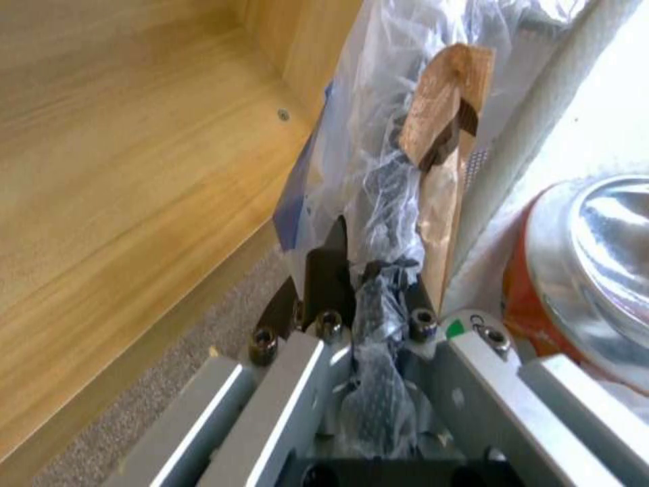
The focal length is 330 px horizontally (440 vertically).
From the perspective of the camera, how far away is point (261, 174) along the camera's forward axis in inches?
13.29

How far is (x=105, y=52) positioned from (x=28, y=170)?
121mm

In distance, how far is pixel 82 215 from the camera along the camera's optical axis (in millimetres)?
255

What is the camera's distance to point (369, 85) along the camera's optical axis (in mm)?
140

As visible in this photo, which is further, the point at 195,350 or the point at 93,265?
the point at 195,350

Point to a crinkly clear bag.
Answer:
(378, 136)

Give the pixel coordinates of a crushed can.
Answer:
(595, 263)

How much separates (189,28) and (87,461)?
34.1cm

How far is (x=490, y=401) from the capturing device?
3.06 inches

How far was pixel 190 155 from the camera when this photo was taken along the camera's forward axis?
313mm

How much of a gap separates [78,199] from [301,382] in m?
0.263

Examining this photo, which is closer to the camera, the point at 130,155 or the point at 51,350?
the point at 51,350

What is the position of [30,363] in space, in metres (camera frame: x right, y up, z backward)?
(-0.187, -0.056, -0.208)

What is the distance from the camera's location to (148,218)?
0.900 feet

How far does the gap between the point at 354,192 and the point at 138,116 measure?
0.264 m

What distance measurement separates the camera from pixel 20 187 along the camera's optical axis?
245 millimetres

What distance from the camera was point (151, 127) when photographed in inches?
12.14

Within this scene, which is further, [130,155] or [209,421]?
[130,155]

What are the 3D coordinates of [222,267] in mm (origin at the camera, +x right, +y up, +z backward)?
(-90, -15, -293)
